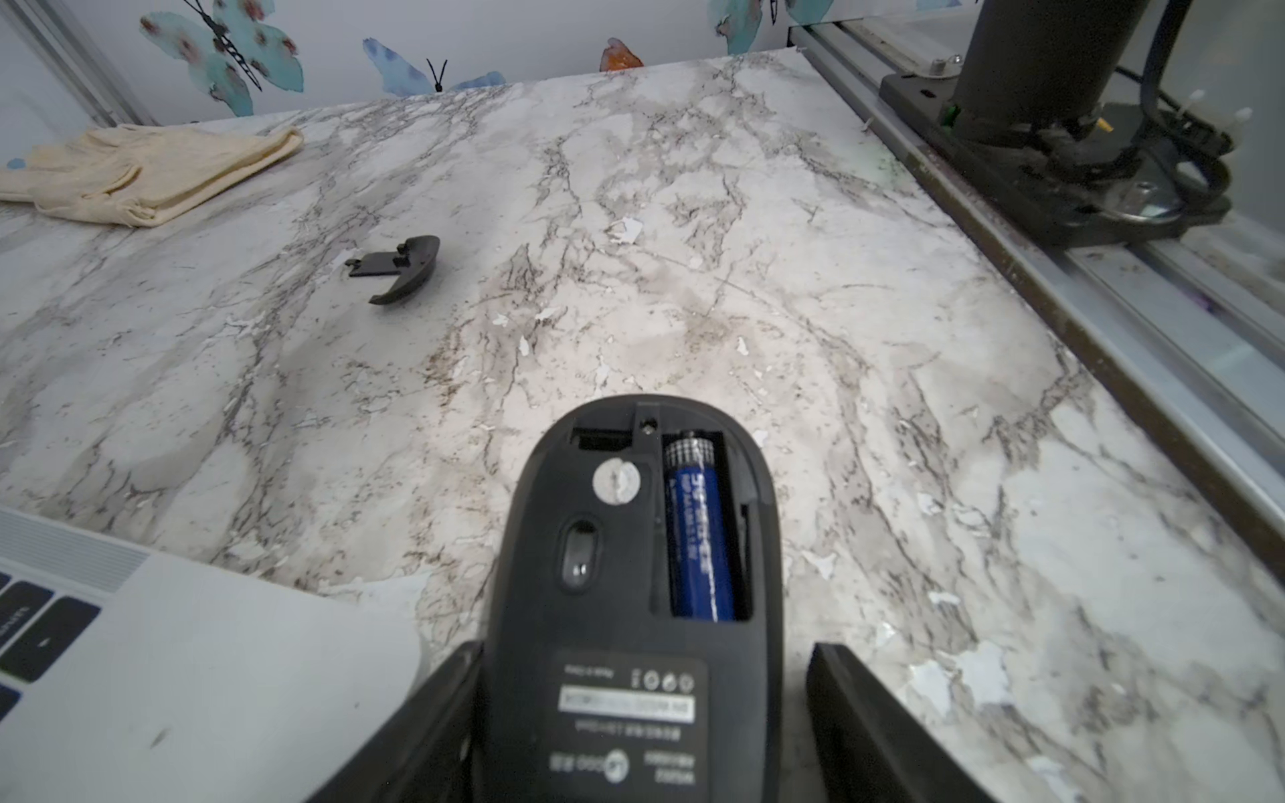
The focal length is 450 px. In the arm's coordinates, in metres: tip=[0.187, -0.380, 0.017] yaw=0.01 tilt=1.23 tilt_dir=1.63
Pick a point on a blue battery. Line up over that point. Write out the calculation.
Blue battery: at (698, 539)
Going straight down, the gripper lands at: (648, 664)
Error right in the image ≈ 0.012 m
Error up in the image ≈ 0.018 m
Image right, in the arm's axes = (cos(yaw), sin(yaw)) = (cos(0.01), sin(0.01)) = (1.000, 0.010)
Image up, in the arm's axes = (-sin(yaw), cos(yaw)) = (-0.010, 1.000)
Move = error right × image right + error up × image up = 0.012 × (1.000, 0.010) + 0.018 × (-0.010, 1.000) = (0.012, 0.018) m
New position = tip + move = (0.187, -0.380) + (0.012, 0.018) = (0.199, -0.362) m
Length of the move = √(0.012² + 0.018²) = 0.022 m
Lined up before moving (within 0.02 m)? 0.022 ≥ 0.02, so no
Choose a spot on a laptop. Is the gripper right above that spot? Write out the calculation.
Laptop: at (189, 681)
Going straight down, the gripper lands at: (648, 664)
Error right in the image ≈ -0.110 m
Error up in the image ≈ 0.001 m
Image right, in the arm's axes = (cos(yaw), sin(yaw)) = (cos(0.01), sin(0.01)) = (1.000, 0.010)
Image up, in the arm's axes = (-sin(yaw), cos(yaw)) = (-0.010, 1.000)
Move = error right × image right + error up × image up = -0.110 × (1.000, 0.010) + 0.001 × (-0.010, 1.000) = (-0.110, 0.000) m
New position = tip + move = (0.187, -0.380) + (-0.110, 0.000) = (0.077, -0.380) m
Length of the move = √((-0.110)² + 0.000²) = 0.110 m
Lined up (within 0.02 m)? 0.110 ≥ 0.02, so no
